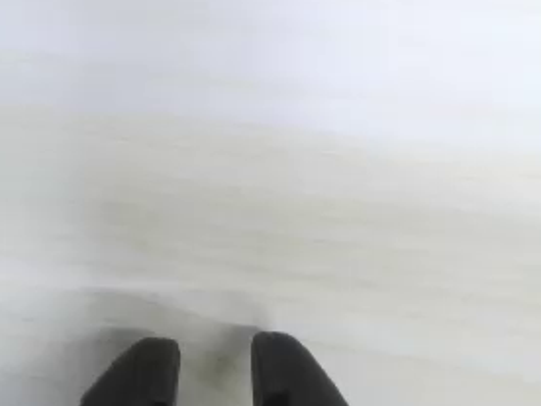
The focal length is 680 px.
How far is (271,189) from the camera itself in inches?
5.33

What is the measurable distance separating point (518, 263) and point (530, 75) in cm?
3.6

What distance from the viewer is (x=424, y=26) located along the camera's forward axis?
0.452 feet

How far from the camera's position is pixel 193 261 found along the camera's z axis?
13.4cm

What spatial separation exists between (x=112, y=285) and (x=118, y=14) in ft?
0.17

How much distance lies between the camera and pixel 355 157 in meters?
0.14

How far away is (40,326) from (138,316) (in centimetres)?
1.9

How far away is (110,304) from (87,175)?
0.03 metres

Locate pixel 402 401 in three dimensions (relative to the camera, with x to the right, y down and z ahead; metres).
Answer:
(0.025, 0.038, 0.145)

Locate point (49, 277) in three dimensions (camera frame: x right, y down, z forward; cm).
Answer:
(-4.2, 1.5, 12.8)

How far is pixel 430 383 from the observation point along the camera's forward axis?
146 millimetres

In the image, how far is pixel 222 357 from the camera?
13.7cm

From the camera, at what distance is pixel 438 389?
0.15m

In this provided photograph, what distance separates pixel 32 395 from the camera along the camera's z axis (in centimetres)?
13.0

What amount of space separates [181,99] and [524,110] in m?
0.07

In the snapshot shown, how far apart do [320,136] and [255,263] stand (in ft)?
0.09

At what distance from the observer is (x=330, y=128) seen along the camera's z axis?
136mm

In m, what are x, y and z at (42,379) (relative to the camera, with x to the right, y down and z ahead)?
(-0.044, 0.035, 0.130)
